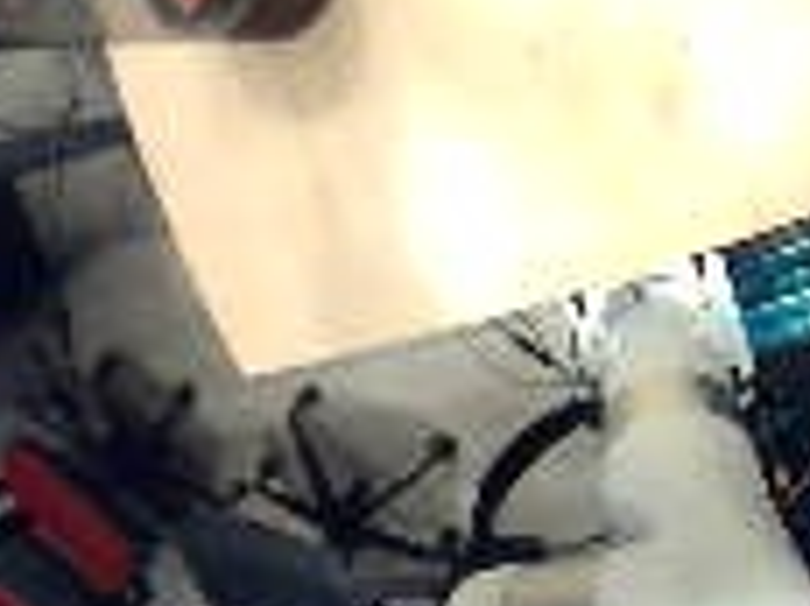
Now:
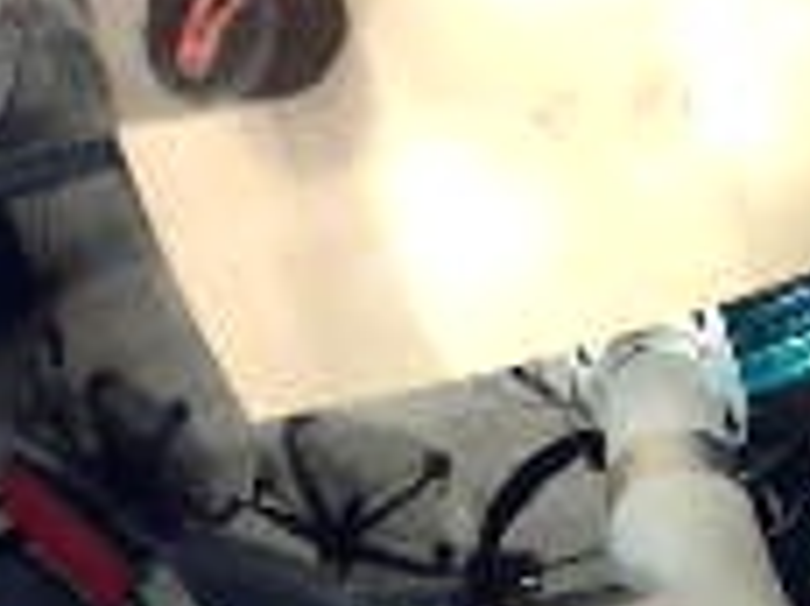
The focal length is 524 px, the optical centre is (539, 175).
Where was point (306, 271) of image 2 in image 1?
[303, 219]
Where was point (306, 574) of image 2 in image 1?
[308, 555]
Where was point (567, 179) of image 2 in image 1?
[563, 120]
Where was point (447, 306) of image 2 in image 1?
[444, 252]
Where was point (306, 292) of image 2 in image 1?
[303, 241]
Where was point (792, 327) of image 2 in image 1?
[795, 279]
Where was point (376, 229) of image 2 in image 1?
[373, 174]
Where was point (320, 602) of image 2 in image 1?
[321, 583]
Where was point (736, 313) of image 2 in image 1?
[737, 260]
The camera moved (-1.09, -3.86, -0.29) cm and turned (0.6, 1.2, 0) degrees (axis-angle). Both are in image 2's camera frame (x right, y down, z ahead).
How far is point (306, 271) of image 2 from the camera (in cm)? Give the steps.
In image 1: (303, 219)
Lens distortion: too large to triangulate
Depth by eye ~ 41.3 cm
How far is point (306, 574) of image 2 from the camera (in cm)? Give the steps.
In image 1: (308, 555)
Lens distortion: too large to triangulate
Depth by eye ~ 80.8 cm
